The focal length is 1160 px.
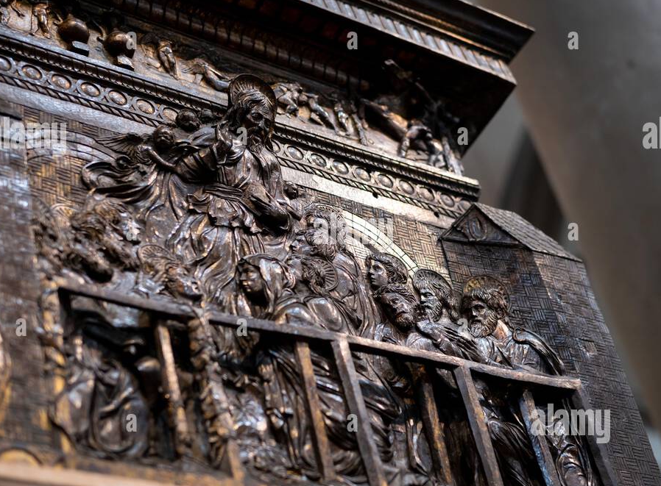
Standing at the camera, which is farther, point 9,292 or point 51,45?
point 51,45

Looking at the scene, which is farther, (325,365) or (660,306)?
(660,306)

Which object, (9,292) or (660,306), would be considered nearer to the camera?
(9,292)

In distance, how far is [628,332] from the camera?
5403 millimetres

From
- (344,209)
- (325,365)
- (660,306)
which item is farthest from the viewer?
(660,306)

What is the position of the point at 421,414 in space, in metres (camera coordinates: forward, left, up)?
(3.56, -0.28, -0.53)

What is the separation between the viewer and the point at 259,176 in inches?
154

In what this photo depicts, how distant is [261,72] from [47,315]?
1.72 metres

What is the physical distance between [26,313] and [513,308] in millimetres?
1851

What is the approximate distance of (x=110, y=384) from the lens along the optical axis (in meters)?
3.02

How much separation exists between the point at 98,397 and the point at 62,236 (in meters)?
0.51

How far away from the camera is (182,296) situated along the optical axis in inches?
129

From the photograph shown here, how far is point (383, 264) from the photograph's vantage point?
157 inches

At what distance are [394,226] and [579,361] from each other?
2.71ft

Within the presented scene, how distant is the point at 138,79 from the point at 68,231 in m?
0.85

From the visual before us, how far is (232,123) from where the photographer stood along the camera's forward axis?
3.91 meters

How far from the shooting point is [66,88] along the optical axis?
372 centimetres

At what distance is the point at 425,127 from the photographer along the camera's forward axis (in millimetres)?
4684

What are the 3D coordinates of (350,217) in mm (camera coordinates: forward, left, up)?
(4108, -72, 91)

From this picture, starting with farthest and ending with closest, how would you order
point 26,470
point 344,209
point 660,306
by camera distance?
point 660,306
point 344,209
point 26,470

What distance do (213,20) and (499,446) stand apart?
1.89 m

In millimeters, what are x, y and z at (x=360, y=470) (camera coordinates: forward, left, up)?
(3164, -82, -625)

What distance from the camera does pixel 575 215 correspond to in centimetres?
581
